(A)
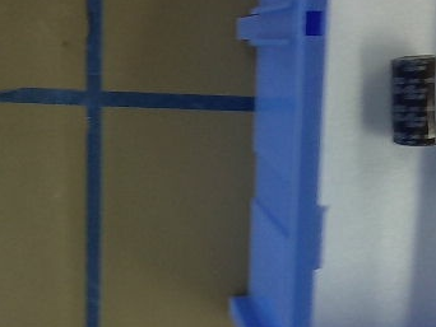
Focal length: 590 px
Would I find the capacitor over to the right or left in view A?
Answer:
right
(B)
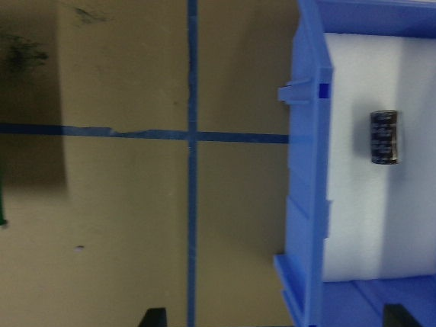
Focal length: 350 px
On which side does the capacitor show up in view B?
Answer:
right
